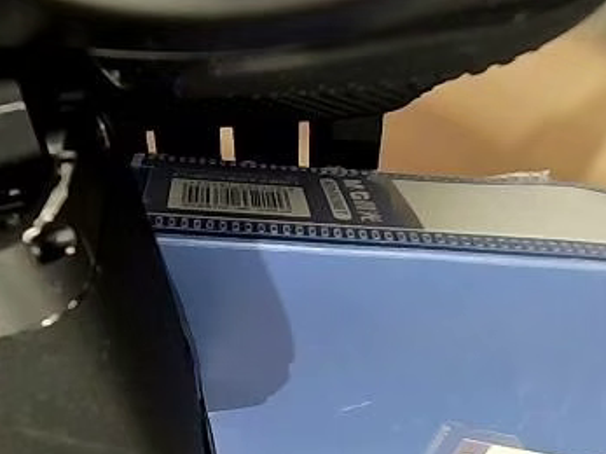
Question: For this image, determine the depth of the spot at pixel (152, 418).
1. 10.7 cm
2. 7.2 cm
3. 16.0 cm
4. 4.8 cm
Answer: 2.

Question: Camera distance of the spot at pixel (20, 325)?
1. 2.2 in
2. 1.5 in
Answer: 1.

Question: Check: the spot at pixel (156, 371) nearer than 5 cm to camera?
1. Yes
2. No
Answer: 2.

